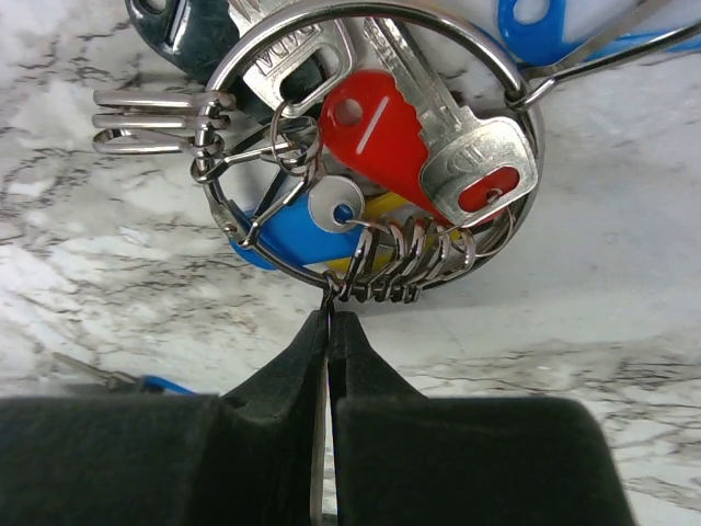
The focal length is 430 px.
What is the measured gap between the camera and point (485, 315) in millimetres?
140

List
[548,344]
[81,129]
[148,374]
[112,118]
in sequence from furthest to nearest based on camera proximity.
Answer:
[148,374]
[548,344]
[81,129]
[112,118]

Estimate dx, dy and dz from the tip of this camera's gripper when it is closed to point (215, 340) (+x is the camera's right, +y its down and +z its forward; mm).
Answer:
(-53, 14, 38)

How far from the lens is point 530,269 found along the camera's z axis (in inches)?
4.85

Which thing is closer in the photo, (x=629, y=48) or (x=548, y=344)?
(x=629, y=48)

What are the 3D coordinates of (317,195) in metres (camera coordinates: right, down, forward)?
(-0.009, -0.018, 0.111)

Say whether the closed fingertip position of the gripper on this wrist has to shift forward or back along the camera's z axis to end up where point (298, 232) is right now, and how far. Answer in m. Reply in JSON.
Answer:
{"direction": "back", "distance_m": 0.027}

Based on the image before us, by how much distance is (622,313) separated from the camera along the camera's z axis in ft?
0.417

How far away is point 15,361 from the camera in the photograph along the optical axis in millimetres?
251

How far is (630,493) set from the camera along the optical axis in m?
0.204

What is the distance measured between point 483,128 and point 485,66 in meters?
0.012

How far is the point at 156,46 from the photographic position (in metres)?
0.096

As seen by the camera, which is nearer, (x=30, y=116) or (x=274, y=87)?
(x=274, y=87)

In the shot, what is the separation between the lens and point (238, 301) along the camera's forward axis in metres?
0.163

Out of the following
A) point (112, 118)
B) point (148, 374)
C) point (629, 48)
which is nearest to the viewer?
point (629, 48)

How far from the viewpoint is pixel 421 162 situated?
3.90 inches

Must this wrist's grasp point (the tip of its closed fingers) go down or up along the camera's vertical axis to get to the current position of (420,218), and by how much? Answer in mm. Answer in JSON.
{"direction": "up", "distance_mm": 31}

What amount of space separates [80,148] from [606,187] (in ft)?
0.475

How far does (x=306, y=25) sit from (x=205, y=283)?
102mm

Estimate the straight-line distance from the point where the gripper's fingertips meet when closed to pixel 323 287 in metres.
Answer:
0.018

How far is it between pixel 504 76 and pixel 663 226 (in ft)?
0.189

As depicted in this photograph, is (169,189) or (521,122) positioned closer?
(521,122)

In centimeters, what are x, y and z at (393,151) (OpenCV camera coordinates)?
(0.9, -2.6, 9.9)

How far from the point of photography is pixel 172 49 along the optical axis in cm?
9.5

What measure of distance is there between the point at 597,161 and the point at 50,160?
0.155 meters

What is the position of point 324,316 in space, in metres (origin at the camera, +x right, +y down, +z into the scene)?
(-0.009, 0.016, 0.134)

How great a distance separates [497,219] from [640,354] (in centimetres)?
7.6
